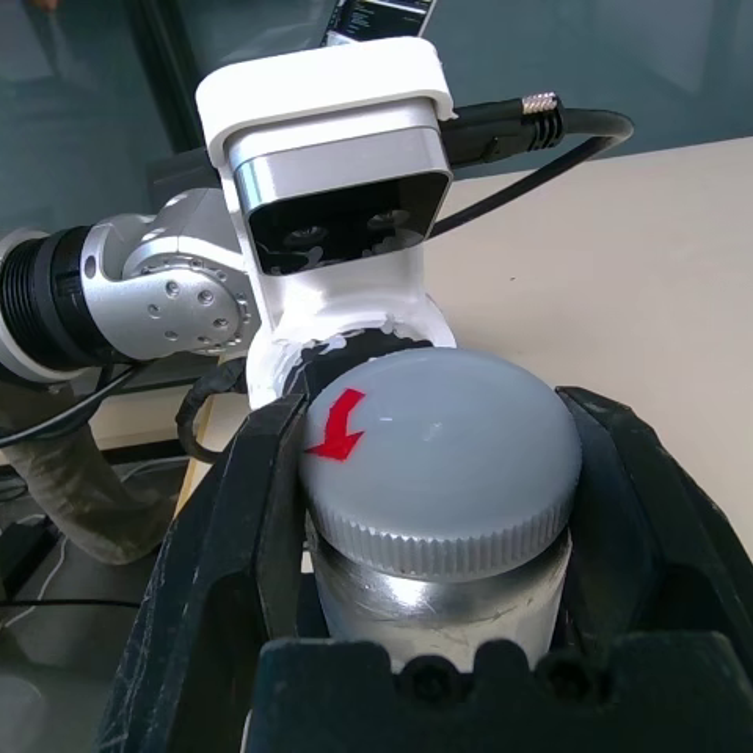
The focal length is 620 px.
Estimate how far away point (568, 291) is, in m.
0.474
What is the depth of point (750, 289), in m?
0.442
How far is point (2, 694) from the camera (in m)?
0.422
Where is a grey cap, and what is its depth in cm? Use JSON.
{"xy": [443, 455], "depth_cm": 10.3}
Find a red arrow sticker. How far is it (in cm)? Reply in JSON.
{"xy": [338, 443], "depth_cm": 10.8}
